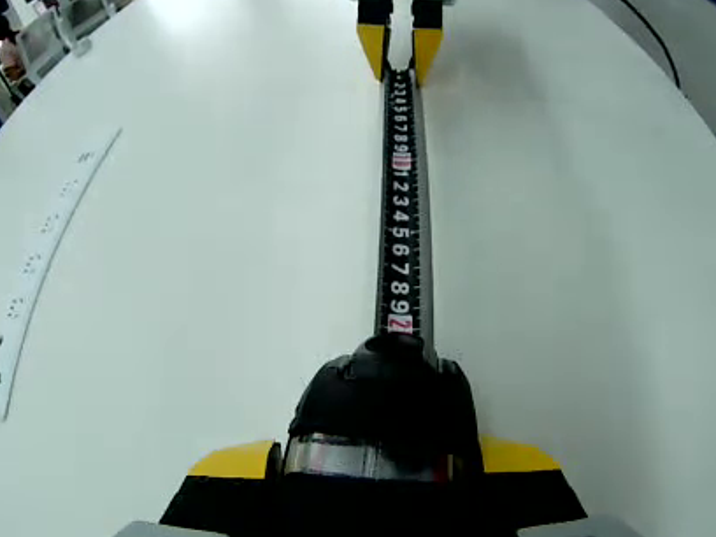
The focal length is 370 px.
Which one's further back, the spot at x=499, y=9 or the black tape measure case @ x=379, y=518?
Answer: The spot at x=499, y=9
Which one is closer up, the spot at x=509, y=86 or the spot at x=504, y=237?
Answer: The spot at x=504, y=237
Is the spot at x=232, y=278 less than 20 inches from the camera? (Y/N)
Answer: Y
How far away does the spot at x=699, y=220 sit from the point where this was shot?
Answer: 6.5 inches
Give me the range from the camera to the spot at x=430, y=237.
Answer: 7.4 inches
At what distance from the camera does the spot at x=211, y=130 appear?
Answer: 10.9 inches
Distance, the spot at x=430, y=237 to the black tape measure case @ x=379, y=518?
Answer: 5.8 inches
